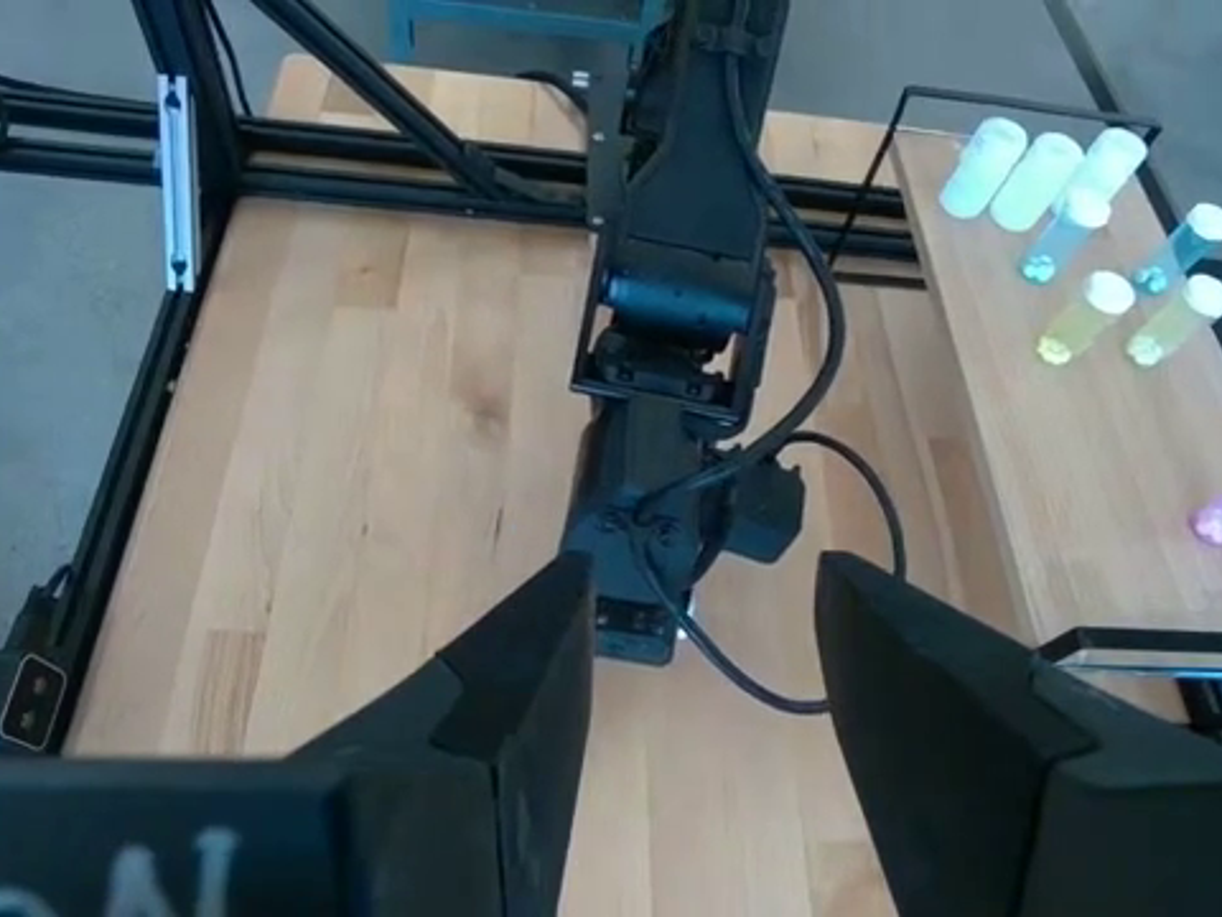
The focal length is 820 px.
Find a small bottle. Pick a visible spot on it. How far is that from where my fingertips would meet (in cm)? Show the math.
Where the fingertips would meet: at (693, 589), depth ≈ 10.9 cm
Small bottle: at (1108, 296), depth ≈ 46.3 cm
Ahead = object depth − fingertip depth = 46.3 − 10.9 = 35.4 cm
Right of the fingertips ≈ 27.3 cm
Down from the fingertips ≈ -10.7 cm
Straight-line distance = √(ahead² + right² + down²) = √(35.4² + 27.3² + (-10.7)²) = 46.0 cm
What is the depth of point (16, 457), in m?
1.394
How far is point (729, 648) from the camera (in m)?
0.539
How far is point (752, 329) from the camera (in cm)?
35.5
